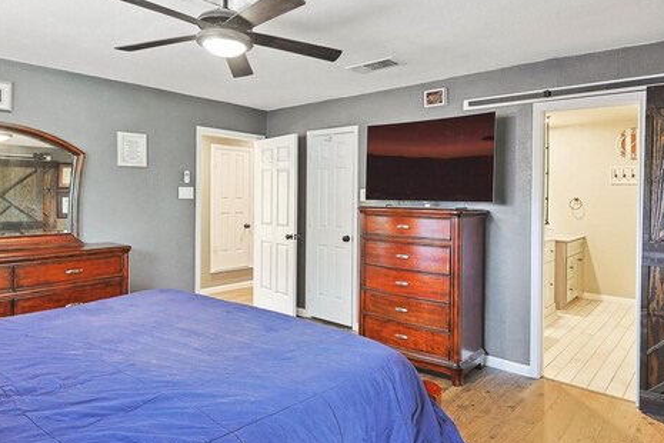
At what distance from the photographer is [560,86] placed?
331cm

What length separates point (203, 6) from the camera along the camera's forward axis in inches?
97.3

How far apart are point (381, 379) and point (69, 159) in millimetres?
3444

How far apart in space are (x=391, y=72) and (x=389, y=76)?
0.46 ft

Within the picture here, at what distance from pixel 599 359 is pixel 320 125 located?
3.42 meters

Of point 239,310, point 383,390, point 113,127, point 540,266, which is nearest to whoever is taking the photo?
point 383,390

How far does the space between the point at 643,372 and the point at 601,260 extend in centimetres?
332

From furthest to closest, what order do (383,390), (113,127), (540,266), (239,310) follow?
(113,127), (540,266), (239,310), (383,390)

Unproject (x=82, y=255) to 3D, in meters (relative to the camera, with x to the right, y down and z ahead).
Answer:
(-1.93, 0.25, 3.56)

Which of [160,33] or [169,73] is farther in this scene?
[169,73]

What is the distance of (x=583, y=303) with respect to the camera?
573 cm

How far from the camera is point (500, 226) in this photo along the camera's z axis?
3.66 metres

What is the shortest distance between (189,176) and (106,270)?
1389 millimetres

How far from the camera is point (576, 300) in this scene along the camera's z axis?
19.2 ft

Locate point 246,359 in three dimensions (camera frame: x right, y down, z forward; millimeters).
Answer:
(-306, 491, 1657)

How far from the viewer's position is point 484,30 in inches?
109

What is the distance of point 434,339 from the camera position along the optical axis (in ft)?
11.4

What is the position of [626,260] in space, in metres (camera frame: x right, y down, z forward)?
(3.70, 0.49, 5.70)

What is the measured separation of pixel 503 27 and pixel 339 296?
2987 millimetres

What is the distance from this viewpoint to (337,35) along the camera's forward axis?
2.90 m

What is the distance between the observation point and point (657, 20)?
256 cm

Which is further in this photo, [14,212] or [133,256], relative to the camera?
[133,256]

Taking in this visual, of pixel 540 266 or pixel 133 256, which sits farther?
pixel 133 256
